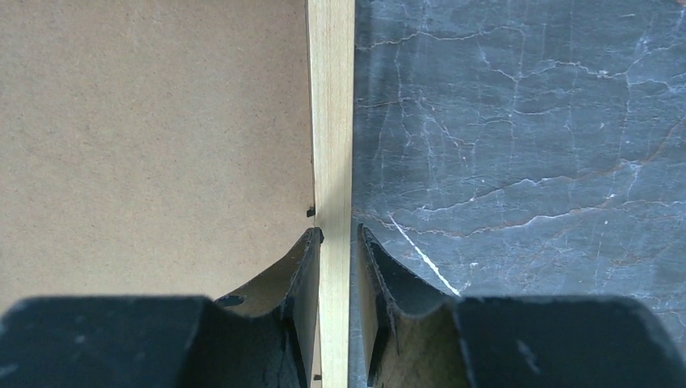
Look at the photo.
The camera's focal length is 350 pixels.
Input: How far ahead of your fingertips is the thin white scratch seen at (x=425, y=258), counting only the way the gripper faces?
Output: 0.7 centimetres
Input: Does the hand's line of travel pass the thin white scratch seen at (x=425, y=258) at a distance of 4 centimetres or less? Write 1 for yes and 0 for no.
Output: 0
